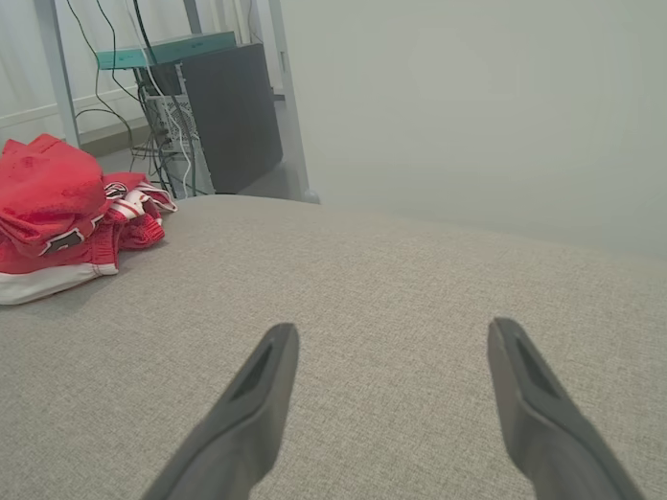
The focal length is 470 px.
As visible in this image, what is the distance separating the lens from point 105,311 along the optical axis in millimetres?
407

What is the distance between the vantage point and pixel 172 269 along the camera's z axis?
45.9cm

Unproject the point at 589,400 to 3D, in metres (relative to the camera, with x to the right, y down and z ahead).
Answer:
(0.142, 0.084, 0.243)

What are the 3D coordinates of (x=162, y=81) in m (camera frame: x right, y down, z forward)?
(-0.536, -0.527, 1.612)

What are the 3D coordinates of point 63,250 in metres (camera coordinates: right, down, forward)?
(-0.237, 0.002, 0.444)

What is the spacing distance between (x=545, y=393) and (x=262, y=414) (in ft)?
0.168

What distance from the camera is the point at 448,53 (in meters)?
0.727

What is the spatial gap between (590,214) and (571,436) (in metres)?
0.719

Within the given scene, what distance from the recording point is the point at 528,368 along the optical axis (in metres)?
0.087

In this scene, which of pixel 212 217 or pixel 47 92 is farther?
pixel 47 92

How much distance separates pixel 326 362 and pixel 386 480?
9.7 cm

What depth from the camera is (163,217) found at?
0.614m

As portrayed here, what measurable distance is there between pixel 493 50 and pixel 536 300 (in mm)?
483

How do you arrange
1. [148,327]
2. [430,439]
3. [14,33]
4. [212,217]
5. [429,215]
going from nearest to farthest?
[430,439] < [148,327] < [212,217] < [429,215] < [14,33]

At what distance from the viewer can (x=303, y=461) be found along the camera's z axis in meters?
0.242

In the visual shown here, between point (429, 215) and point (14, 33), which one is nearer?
point (429, 215)

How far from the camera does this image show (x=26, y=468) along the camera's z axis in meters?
0.279

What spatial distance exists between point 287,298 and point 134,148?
2.413 meters

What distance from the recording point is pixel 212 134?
1721 millimetres

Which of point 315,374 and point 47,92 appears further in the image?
point 47,92

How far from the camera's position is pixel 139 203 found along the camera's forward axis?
1.674 ft

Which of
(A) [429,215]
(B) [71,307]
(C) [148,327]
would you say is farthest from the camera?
(A) [429,215]
